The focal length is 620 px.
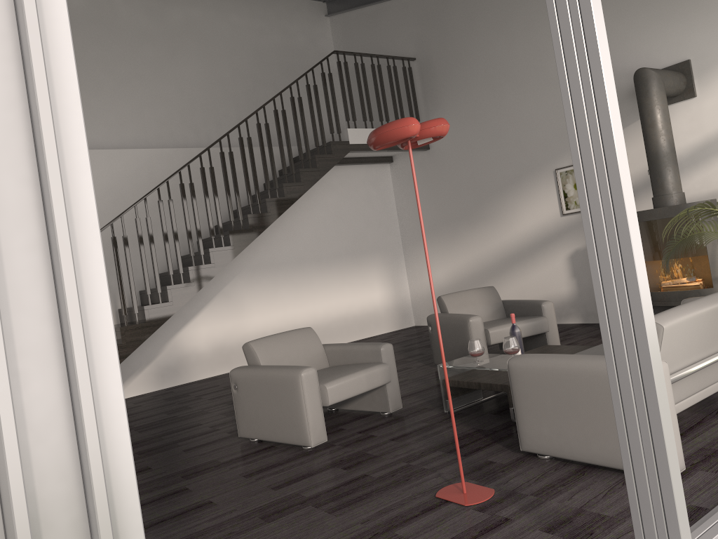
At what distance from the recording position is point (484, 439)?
147 inches

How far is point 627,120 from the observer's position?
6.88 m

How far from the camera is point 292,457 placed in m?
3.98

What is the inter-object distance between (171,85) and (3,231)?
8943 mm

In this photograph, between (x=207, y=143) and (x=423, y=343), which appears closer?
(x=423, y=343)

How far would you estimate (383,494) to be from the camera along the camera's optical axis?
313 centimetres

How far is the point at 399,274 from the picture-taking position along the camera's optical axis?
10062 mm

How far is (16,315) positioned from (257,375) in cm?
356

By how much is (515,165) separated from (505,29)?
1759 mm

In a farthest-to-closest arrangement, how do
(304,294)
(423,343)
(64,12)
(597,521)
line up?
1. (304,294)
2. (423,343)
3. (597,521)
4. (64,12)

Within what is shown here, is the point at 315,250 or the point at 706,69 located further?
the point at 315,250

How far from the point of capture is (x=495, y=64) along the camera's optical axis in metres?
8.26

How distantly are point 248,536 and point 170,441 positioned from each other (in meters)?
2.30

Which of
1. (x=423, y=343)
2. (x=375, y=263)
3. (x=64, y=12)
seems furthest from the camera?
(x=375, y=263)

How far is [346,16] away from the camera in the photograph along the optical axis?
10.7 metres

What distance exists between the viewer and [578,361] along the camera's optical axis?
301cm

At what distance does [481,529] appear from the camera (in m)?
2.58

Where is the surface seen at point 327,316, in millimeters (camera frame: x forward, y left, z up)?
(9170, 461, -1053)

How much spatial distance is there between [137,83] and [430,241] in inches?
193

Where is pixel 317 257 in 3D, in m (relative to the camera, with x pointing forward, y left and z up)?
(9.18, 0.62, -0.18)

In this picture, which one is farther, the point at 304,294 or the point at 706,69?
the point at 304,294

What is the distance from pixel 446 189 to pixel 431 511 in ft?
22.3

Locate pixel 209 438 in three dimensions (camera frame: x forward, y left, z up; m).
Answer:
(4.83, 1.16, -1.50)
